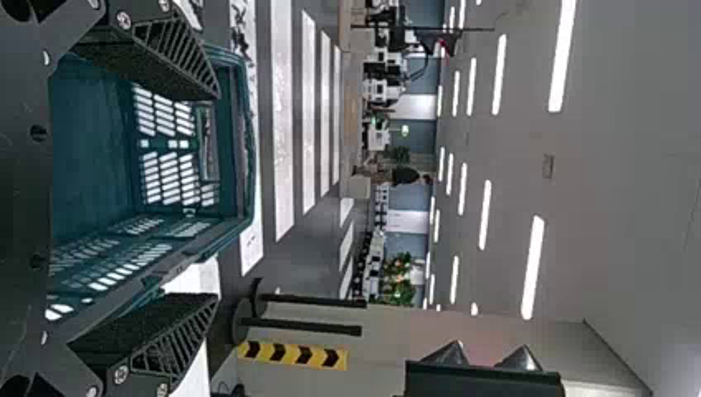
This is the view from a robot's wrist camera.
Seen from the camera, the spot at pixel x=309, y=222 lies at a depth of 4499 mm.
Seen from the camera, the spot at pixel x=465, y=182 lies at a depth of 8071 mm.
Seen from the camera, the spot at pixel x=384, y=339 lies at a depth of 2673 mm.
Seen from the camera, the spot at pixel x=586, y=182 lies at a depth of 3045 mm.
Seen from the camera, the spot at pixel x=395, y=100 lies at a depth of 9950 mm.
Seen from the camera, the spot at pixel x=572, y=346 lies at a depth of 2605 mm.
